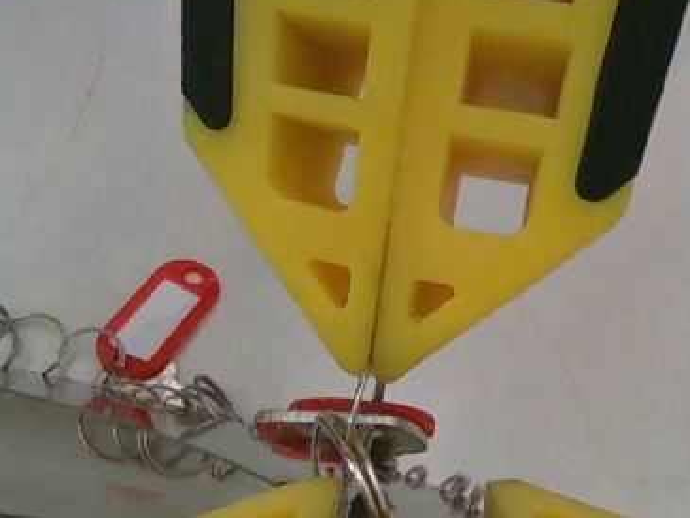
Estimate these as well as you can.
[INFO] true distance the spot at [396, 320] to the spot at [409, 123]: 2 cm
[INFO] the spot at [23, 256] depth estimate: 24 cm
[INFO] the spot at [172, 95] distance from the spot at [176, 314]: 10 cm
